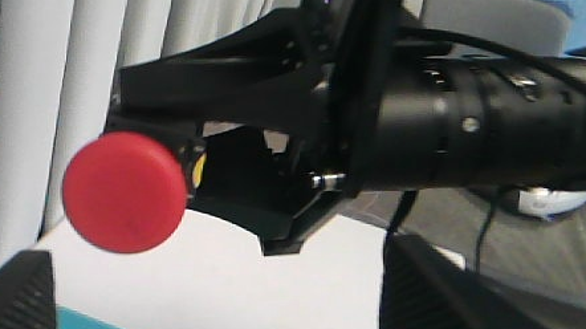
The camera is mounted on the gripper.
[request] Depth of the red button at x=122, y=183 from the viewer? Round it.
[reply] Estimated at 20 centimeters.
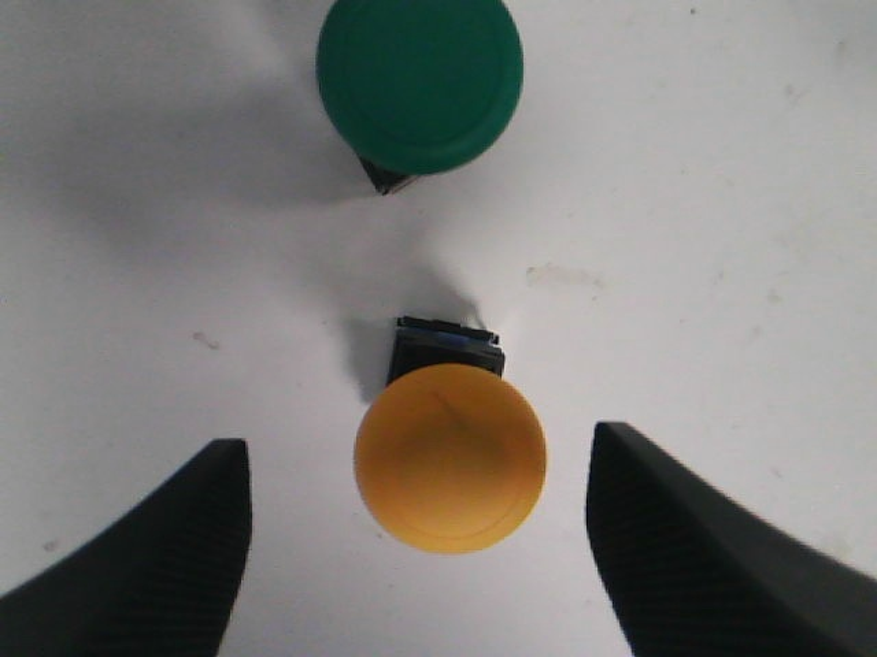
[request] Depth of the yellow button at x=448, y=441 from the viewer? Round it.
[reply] Estimated at 13 centimeters.
